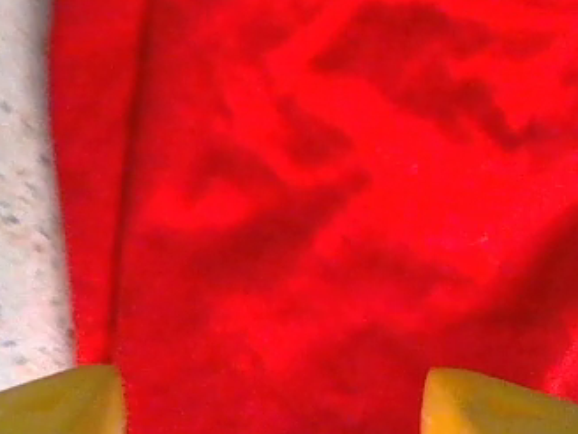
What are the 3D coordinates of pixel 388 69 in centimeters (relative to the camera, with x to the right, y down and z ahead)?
(2.8, -4.1, 18.8)

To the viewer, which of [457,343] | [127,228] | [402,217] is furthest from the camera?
[457,343]

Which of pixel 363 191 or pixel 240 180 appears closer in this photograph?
pixel 240 180

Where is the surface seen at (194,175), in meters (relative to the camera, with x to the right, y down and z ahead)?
(-0.024, -0.011, 0.172)

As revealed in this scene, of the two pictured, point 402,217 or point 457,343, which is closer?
point 402,217

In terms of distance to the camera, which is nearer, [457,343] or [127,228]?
[127,228]

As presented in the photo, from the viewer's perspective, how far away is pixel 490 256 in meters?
0.24

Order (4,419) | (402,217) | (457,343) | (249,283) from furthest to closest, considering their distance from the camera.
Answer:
1. (457,343)
2. (402,217)
3. (249,283)
4. (4,419)

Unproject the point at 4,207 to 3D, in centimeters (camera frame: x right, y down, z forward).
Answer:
(-6.7, -0.2, 15.9)

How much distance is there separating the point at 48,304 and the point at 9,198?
29 millimetres

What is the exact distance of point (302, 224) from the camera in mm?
193

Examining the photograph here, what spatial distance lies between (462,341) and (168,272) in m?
0.11

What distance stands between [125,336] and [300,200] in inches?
2.30

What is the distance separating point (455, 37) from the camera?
0.633ft

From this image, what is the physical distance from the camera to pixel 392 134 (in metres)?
0.20

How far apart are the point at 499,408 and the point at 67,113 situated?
11.6 centimetres

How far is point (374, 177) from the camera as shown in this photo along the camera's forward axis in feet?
0.65

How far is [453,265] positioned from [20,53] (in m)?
0.15

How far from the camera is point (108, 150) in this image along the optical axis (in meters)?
0.16

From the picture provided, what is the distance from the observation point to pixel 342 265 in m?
0.20

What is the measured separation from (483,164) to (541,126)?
0.94 inches

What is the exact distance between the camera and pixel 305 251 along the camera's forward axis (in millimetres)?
196

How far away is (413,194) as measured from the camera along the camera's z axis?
208 mm
